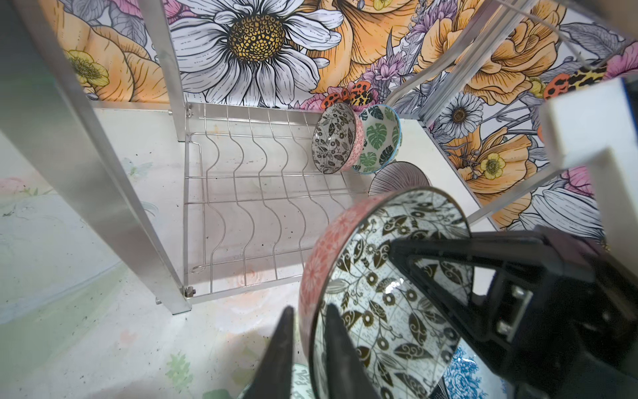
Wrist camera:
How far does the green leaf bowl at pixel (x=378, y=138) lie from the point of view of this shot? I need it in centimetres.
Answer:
Looks like 45.8 centimetres.
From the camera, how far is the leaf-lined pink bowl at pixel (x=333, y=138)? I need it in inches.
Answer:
Approximately 17.5 inches.
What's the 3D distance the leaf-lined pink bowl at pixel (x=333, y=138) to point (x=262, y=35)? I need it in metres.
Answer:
About 0.219 metres apart.
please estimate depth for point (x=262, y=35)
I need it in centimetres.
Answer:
Somewhere near 41.2 centimetres.
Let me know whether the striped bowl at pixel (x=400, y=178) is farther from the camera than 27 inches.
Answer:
no
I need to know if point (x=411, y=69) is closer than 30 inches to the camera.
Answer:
yes
